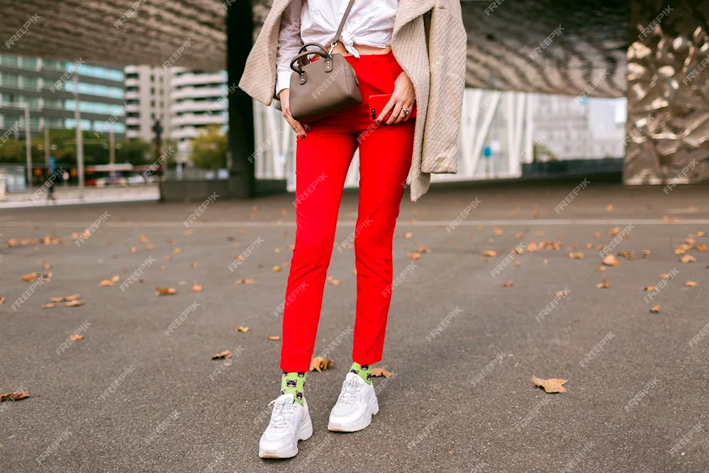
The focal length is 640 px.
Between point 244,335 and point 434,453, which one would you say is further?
point 244,335

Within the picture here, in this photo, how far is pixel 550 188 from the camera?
74.1 feet

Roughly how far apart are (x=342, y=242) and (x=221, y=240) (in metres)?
2.07

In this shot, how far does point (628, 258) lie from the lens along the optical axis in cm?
668

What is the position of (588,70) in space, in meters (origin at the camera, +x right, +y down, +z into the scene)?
(15.40, -10.90, 41.81)

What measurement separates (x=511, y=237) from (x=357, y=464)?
717 centimetres

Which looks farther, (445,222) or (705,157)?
(705,157)

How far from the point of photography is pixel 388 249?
2.51 m

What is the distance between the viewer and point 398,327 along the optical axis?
4133mm

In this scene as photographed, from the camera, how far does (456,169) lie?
102 inches

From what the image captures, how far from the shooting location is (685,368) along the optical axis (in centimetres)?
307

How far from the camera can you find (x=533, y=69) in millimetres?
41438

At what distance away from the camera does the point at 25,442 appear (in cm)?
240

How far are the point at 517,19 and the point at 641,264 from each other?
21.0 m

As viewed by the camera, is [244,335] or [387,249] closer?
[387,249]

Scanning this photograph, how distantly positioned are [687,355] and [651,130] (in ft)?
58.6

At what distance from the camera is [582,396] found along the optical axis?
2.74 metres

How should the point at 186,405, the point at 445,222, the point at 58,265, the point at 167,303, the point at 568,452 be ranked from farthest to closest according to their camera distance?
the point at 445,222 → the point at 58,265 → the point at 167,303 → the point at 186,405 → the point at 568,452

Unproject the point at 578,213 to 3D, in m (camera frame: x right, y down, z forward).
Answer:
(4.33, -0.45, 12.27)

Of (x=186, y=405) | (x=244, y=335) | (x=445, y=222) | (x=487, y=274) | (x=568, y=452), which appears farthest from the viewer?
(x=445, y=222)

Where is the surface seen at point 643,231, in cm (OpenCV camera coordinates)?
(406, -7, 895)

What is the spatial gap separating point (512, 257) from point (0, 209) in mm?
22873

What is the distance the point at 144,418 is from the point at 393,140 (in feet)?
5.00
